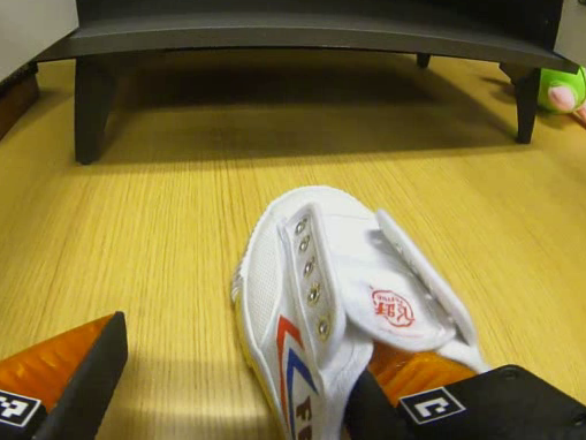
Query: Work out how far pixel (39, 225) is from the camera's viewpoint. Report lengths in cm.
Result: 21.0 centimetres.
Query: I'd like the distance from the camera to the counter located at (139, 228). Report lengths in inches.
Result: 8.8 inches.
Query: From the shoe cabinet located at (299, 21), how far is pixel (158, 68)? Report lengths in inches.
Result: 10.9 inches.
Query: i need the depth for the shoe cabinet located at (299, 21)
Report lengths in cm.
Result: 22.1 centimetres.
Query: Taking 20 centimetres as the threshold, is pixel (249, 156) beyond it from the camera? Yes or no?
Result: Yes.
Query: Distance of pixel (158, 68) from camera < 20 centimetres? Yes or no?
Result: No.
